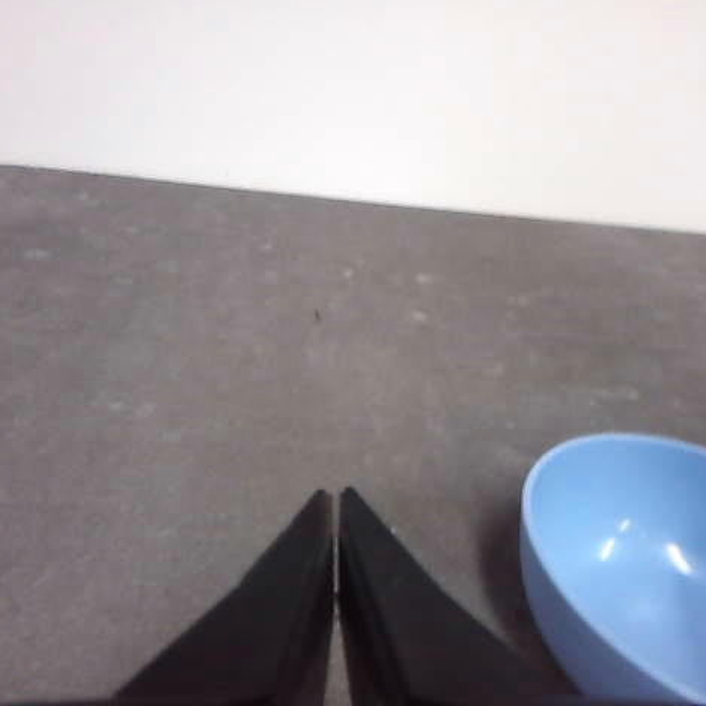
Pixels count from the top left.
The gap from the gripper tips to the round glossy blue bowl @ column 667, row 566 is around 23.1 cm.
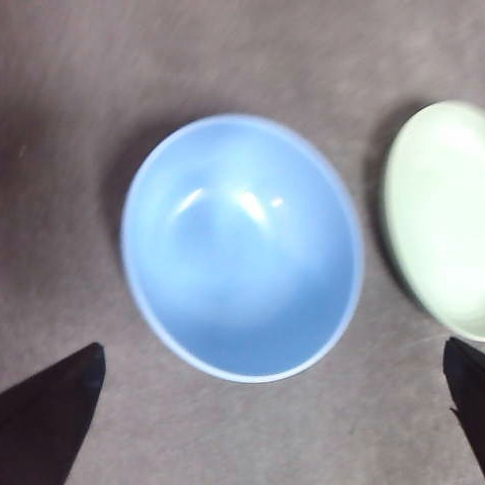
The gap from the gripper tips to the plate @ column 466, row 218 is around 33.3 cm.
